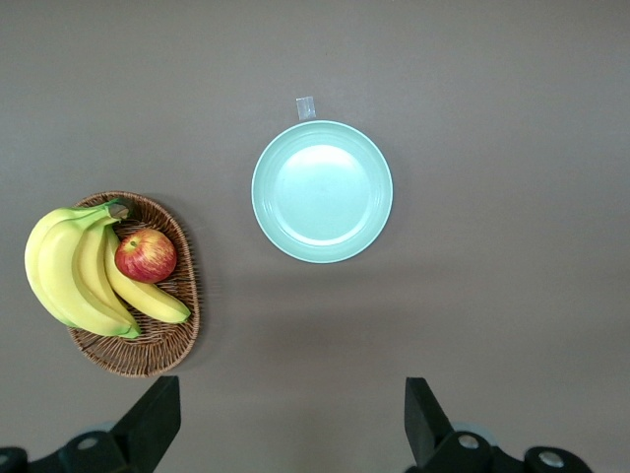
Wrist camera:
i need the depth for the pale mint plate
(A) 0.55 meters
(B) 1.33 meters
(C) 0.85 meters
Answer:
A
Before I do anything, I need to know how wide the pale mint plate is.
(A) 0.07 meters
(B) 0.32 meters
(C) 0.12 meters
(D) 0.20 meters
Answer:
D
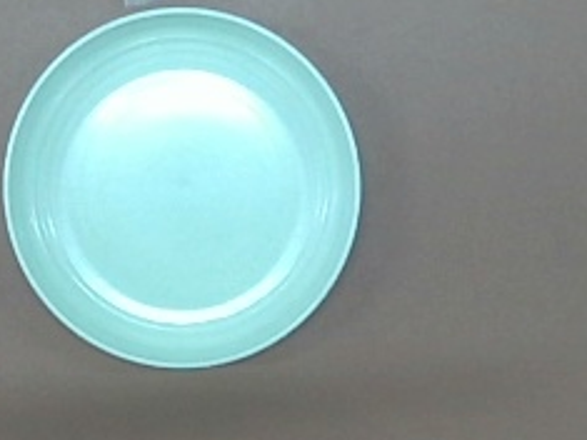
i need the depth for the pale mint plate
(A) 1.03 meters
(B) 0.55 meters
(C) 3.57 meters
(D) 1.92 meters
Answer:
B
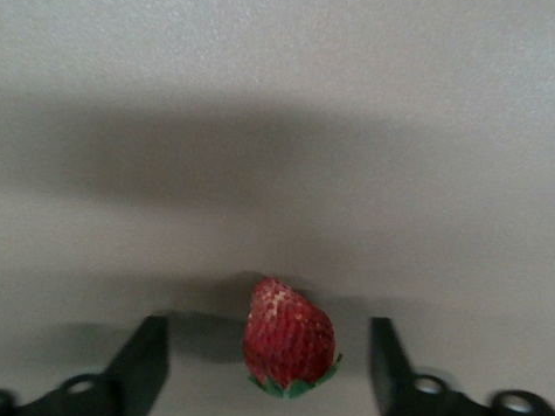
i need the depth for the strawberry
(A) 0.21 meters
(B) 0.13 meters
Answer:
B
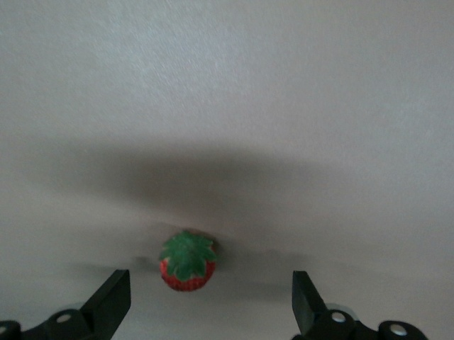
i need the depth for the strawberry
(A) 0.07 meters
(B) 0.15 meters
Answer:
B
